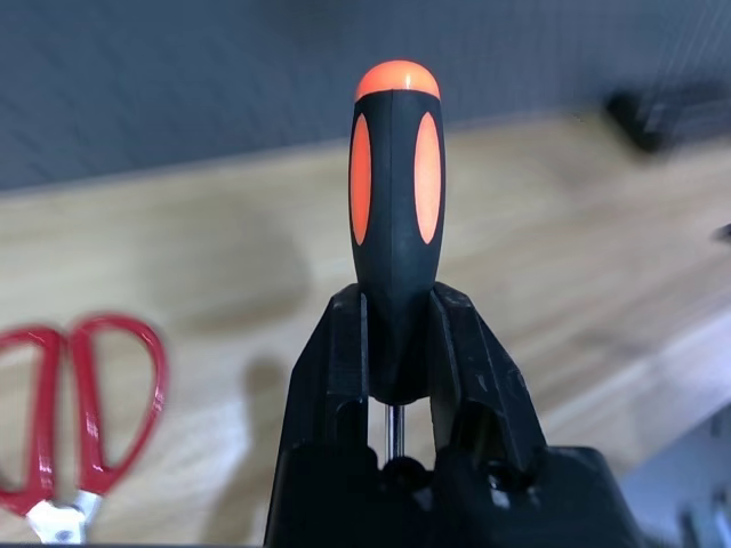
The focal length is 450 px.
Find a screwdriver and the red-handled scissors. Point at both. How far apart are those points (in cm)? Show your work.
Screwdriver: at (395, 217), depth ≈ 11.0 cm
Red-handled scissors: at (89, 411), depth ≈ 21.7 cm
Offset in the image plane ≈ 16.2 cm
Depth offset = 21.7 − 11.0 = 10.7 cm
Straight-line distance = √(offset in the image plane² + depth offset²) = √(16.2² + 10.7²) = 19.4 cm
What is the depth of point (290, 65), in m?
0.265
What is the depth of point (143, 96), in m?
0.240
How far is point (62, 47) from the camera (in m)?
0.202
